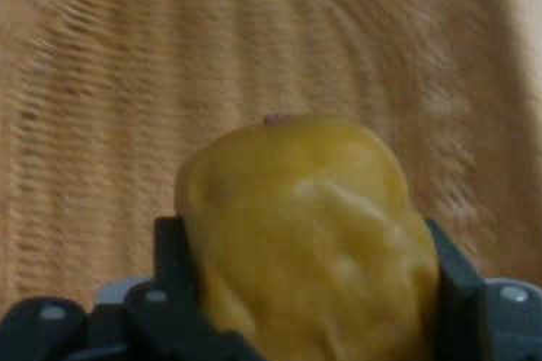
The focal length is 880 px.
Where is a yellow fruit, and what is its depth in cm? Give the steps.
Position in the image: (311, 242)
Edges: (191, 256), (437, 256)
Apparent size = 437 − 191 = 246 px
Real size ≈ 4.2 cm
Depth = focal length × real size / apparent size = 880 × 4.2 / 246 = 15.0 cm
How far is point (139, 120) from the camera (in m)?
0.412
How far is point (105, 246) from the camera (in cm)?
39.4
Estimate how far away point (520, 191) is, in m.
0.327
